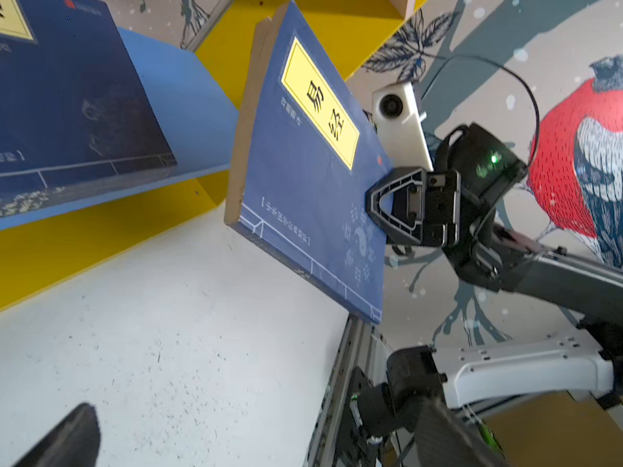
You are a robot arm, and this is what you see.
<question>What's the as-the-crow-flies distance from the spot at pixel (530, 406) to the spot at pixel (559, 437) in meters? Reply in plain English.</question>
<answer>That's roughly 0.078 m.</answer>
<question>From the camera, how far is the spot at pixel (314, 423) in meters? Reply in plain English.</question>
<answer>Looks like 0.506 m.</answer>
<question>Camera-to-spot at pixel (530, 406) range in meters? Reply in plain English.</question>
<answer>Depth: 0.904 m.</answer>
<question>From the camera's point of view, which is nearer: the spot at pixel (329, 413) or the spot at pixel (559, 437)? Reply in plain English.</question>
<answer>The spot at pixel (329, 413) is nearer the lens.</answer>
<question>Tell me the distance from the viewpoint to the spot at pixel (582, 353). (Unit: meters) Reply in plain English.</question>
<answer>About 0.499 m from the camera.</answer>
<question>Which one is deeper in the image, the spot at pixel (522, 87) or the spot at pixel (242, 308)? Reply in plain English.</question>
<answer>The spot at pixel (522, 87), it's more distant.</answer>
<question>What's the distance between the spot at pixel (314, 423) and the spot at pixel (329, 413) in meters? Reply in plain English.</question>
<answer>My estimate is 0.048 m.</answer>
